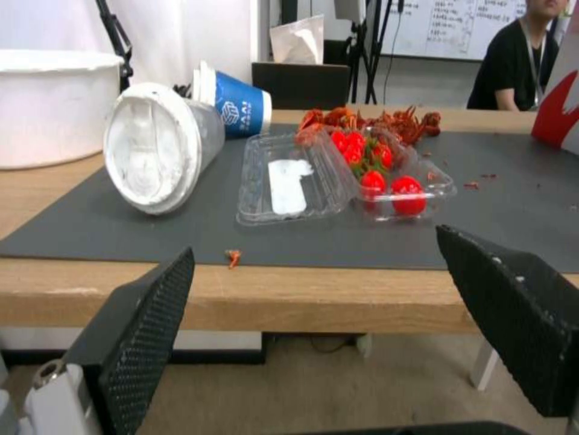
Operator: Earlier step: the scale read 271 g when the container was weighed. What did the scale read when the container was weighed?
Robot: The scale read 271 g.
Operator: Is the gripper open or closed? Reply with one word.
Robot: Open
Operator: Depth to the spot seen at (157, 156), please.
Robot: about 259 millimetres
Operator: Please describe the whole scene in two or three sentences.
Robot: A wooden table with a dark grey mat holds two cups lying on their sides, a clear plastic container with small red fruits in it, and a pile of reddish-orange scraps behind it. A white tub stands at the left, and two black gripper fingers reach in from the bottom corners. In the background there is a whiteboard with writing and a person in a black shirt.
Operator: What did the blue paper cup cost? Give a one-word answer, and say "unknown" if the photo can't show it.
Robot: Unknown
